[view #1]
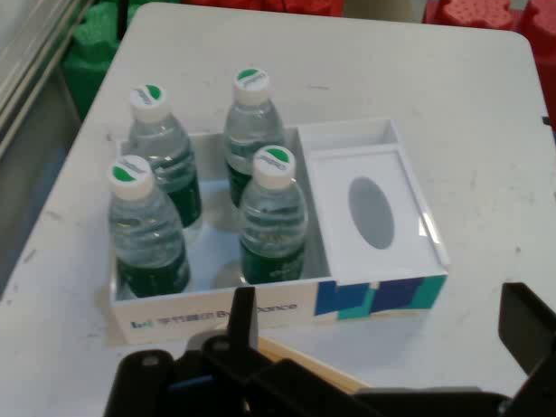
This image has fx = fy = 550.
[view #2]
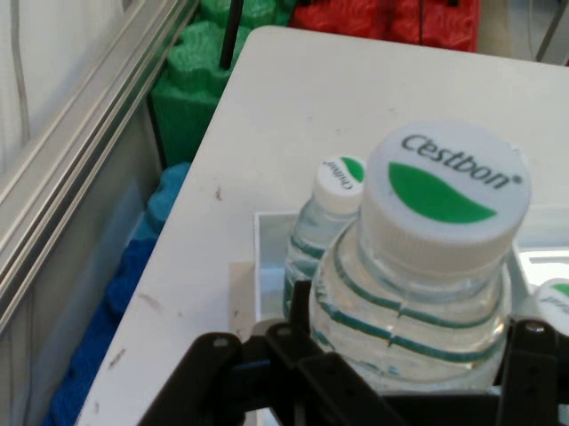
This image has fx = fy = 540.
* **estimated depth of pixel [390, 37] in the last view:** 79.9 centimetres
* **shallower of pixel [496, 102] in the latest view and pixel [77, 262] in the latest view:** pixel [496, 102] in the latest view
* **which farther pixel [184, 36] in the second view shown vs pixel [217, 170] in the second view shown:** pixel [184, 36] in the second view shown
